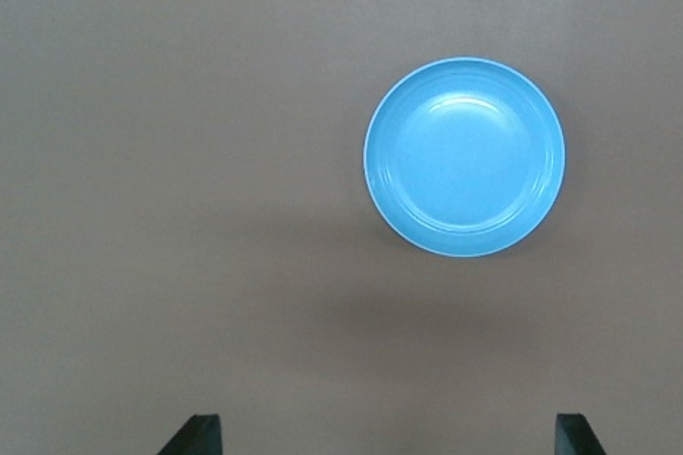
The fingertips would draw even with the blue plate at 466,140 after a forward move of 42 cm.
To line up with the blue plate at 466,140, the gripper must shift right.
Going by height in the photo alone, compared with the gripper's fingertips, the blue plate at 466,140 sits higher.
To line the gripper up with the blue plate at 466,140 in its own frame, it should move 5 cm to the right and 10 cm up.
